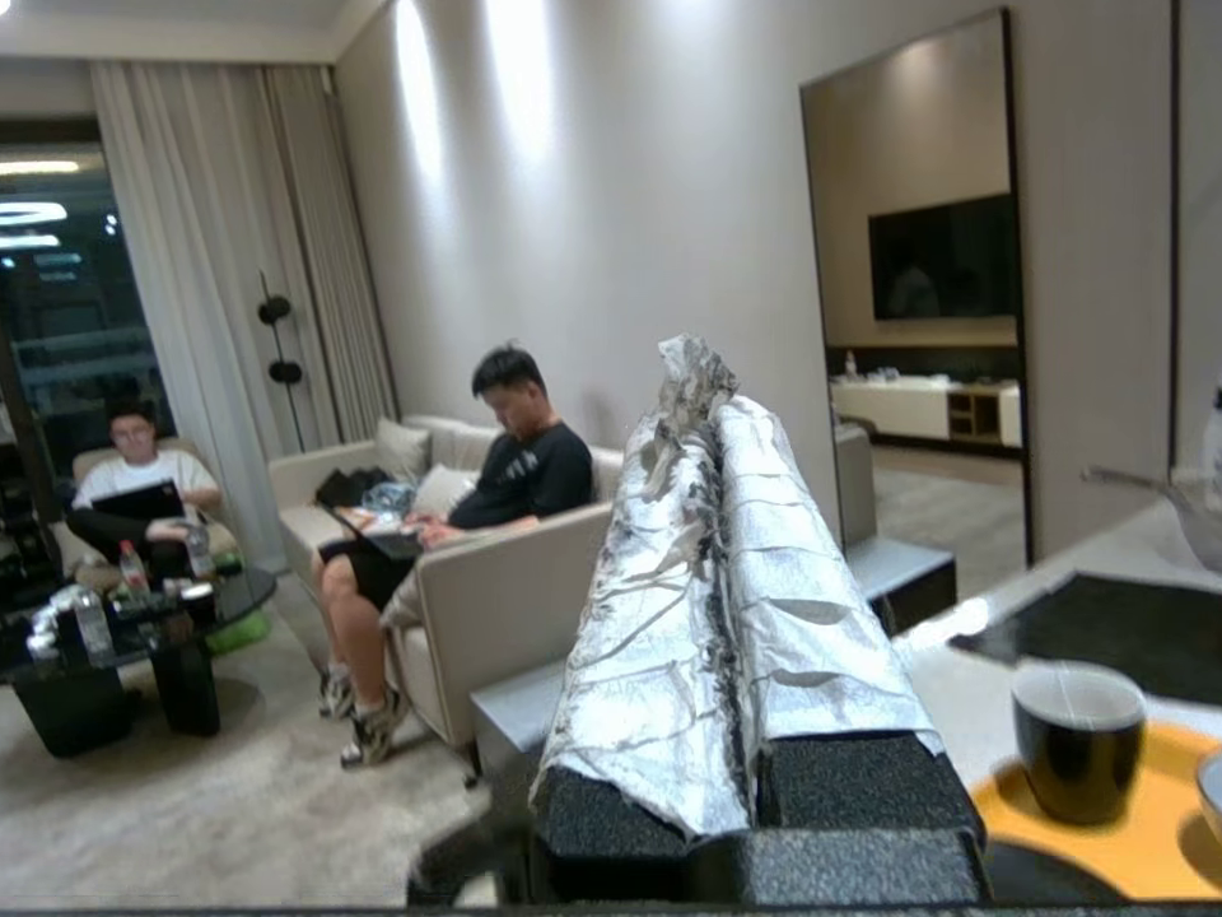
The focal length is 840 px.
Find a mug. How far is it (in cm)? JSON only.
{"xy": [1078, 740], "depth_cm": 59.7}
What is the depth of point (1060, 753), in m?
0.606
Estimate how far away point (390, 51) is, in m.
3.669
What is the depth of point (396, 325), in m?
4.628
